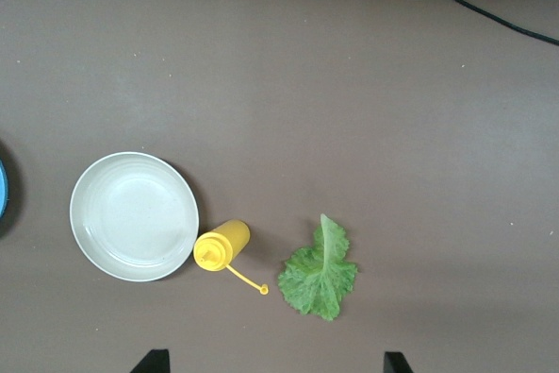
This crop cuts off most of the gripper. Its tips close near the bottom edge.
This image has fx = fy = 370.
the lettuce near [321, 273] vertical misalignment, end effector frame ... Down 56 millimetres.
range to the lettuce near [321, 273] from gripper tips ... 396 millimetres.
